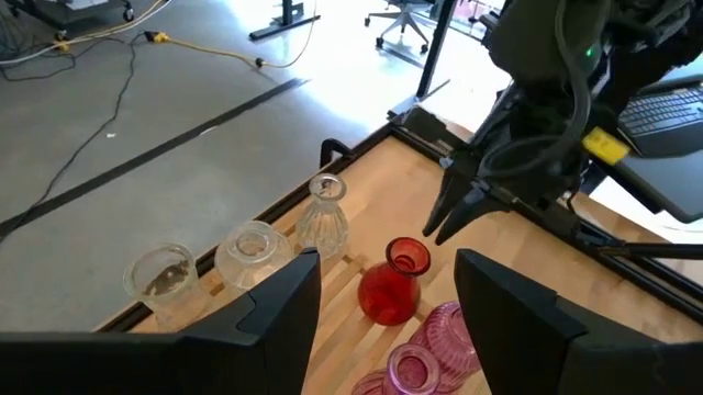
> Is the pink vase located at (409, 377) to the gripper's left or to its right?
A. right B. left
A
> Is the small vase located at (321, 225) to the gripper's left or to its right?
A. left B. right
A
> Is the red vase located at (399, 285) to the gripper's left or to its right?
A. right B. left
A
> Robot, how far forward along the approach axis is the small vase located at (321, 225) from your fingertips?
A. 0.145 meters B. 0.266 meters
B
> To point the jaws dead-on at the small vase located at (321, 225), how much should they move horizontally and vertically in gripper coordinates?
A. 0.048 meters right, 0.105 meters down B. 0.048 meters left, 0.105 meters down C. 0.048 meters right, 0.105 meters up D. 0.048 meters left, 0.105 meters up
B
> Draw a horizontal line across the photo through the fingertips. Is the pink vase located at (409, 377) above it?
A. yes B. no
B
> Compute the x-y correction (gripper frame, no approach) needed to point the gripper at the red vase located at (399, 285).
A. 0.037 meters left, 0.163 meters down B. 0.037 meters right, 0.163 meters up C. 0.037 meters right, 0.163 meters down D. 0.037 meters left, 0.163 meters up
C
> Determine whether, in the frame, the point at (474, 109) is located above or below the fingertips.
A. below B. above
B
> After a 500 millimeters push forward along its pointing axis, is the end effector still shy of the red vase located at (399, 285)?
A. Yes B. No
B
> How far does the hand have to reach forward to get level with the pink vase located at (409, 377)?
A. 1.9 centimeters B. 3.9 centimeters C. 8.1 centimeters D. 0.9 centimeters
C
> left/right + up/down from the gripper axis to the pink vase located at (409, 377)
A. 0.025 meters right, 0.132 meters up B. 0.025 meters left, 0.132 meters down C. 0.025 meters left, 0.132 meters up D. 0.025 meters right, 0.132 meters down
D
